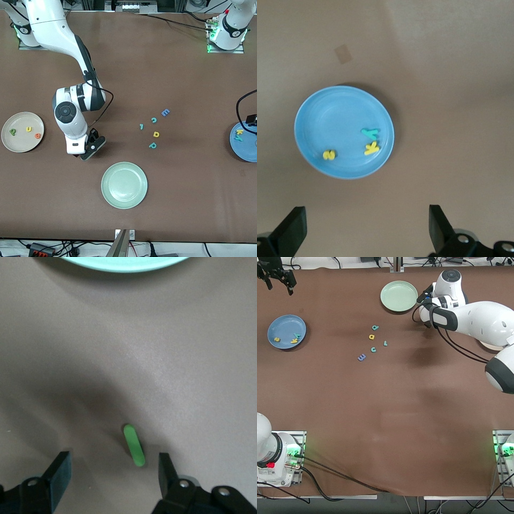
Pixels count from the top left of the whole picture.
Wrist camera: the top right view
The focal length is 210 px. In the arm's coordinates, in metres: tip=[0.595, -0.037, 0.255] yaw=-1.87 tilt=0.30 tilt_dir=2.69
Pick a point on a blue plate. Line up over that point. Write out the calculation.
Blue plate: pixel (318, 109)
Where the gripper would land: (382, 113)
Gap right in the picture ≈ -0.126 m
Gap up in the picture ≈ 0.006 m
Picture right, in the arm's axes = (cos(yaw), sin(yaw)) = (cos(-1.87), sin(-1.87)) = (-0.295, -0.956)
Picture up, in the arm's axes = (-sin(yaw), cos(yaw)) = (0.956, -0.295)
Move = gap right * picture right + gap up * picture up = -0.126 * (-0.295, -0.956) + 0.006 * (0.956, -0.295) = (0.043, 0.119) m
Target = tip + move = (0.595, -0.037) + (0.043, 0.119) = (0.638, 0.082) m
Length of the move = sqrt(0.043^2 + 0.119^2) = 0.127 m
Lined up before the move (within 0.02 m)? 0.127 >= 0.02, so no
